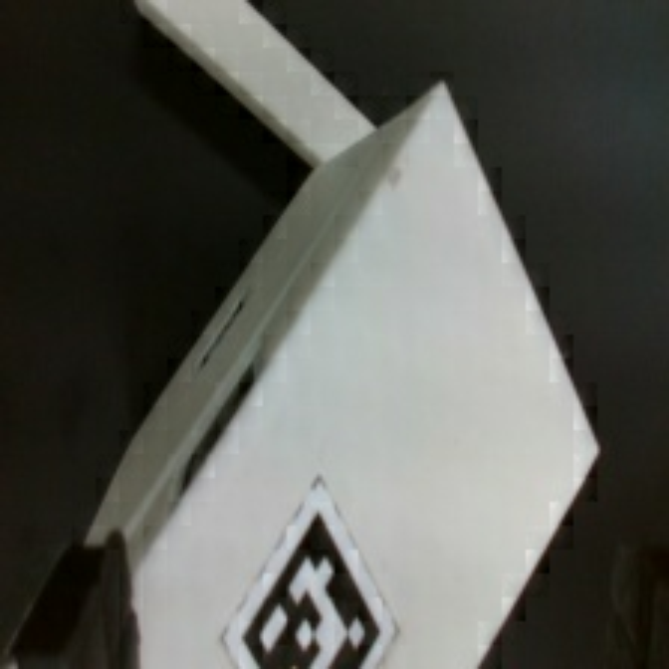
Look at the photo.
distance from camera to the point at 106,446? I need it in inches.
approximately 9 inches
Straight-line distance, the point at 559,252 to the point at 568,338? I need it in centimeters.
approximately 3 centimeters
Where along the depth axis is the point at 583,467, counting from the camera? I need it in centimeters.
approximately 10 centimeters
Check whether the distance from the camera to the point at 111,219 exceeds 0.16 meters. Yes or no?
yes
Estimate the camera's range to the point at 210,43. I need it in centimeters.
approximately 21 centimeters
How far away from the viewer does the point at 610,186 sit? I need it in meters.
approximately 0.29 meters
